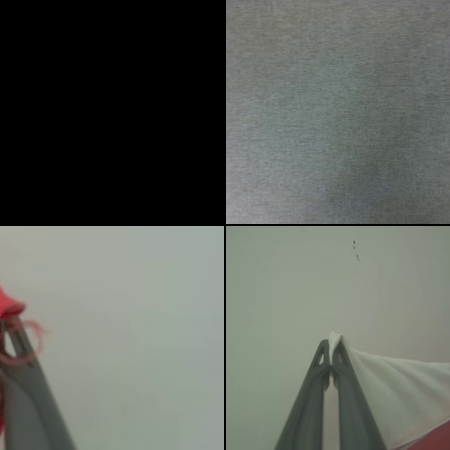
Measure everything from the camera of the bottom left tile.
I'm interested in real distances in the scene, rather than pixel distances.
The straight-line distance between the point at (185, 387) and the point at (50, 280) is fourteen centimetres.
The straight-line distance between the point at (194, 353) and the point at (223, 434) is nine centimetres.
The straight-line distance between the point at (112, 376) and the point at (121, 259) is ten centimetres.
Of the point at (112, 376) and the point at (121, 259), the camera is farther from the point at (112, 376).
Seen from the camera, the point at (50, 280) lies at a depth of twenty-seven centimetres.
